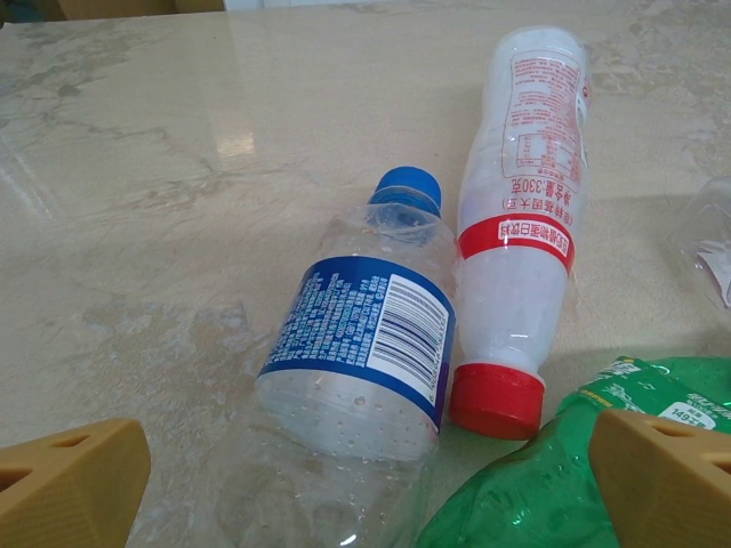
Operator: As the camera sees it, on which side, right or left, is the blue-capped bottle at (336,442) free to be touched without a sideways swipe also catching the red cap at (496,399)?
Robot: left
Operator: Suppose someone mistakenly exchanged the positions of the green bottle at (537,499) and the blue-capped bottle at (336,442). Would the blue-capped bottle at (336,442) end up on the left or right of the green bottle at (537,499) from this camera's view?
Robot: right
Operator: Left or right: which direction should I push the red cap at (496,399) to close its gap with the photo's centre line?
Robot: left
Operator: Suppose a sheet of paper hides the photo's left half. Would most of the green bottle at (537,499) be hidden?
Robot: no
